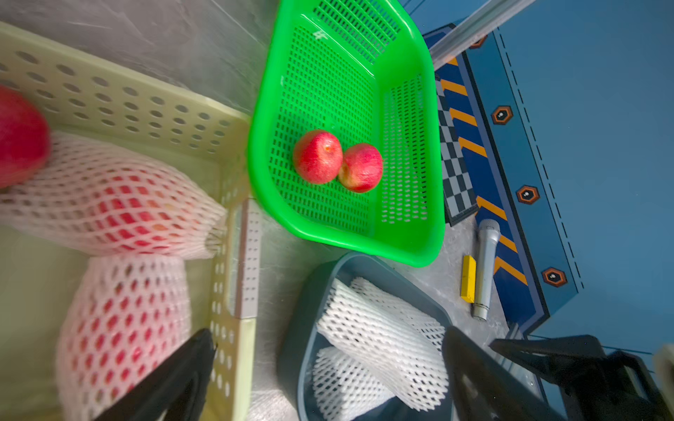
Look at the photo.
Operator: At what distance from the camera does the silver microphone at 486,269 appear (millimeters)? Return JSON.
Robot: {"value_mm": 529}
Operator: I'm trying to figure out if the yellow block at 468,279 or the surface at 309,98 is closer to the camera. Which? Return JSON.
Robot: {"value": "surface at 309,98"}
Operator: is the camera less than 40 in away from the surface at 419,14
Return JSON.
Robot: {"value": true}
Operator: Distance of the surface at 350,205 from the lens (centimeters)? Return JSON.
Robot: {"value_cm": 34.7}
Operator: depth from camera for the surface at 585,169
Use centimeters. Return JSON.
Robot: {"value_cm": 50.7}
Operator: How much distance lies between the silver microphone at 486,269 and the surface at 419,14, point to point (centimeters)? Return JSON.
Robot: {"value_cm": 54.6}
